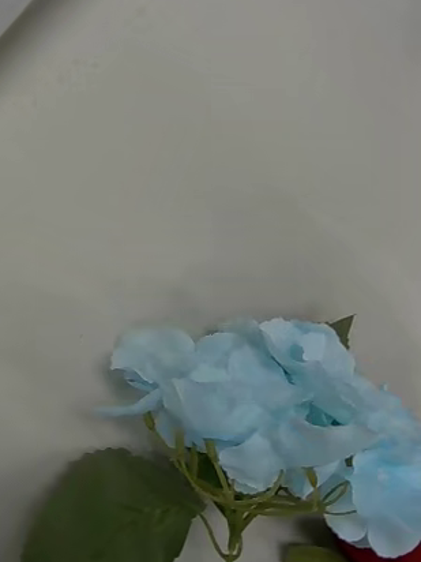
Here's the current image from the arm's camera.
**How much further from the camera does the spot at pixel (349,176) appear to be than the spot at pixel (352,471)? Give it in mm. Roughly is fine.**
69

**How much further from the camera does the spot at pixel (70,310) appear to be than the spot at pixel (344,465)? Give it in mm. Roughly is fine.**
34

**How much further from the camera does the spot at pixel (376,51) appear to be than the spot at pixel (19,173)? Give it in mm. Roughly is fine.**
45

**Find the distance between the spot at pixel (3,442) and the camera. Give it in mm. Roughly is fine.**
232

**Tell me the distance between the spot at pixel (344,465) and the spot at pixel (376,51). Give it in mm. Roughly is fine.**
191

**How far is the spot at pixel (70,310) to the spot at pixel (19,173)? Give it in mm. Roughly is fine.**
61

